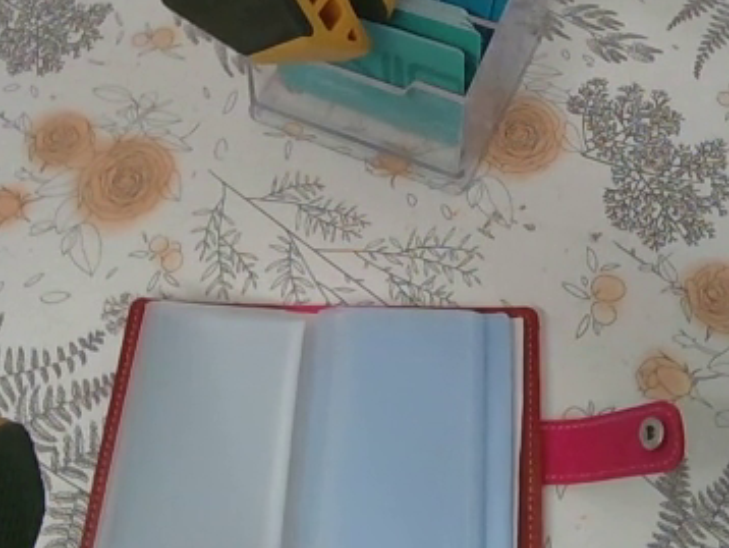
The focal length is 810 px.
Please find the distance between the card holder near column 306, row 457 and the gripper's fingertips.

About 20.5cm

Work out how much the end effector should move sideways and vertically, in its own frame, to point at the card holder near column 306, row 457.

4.5cm left, 14.4cm down

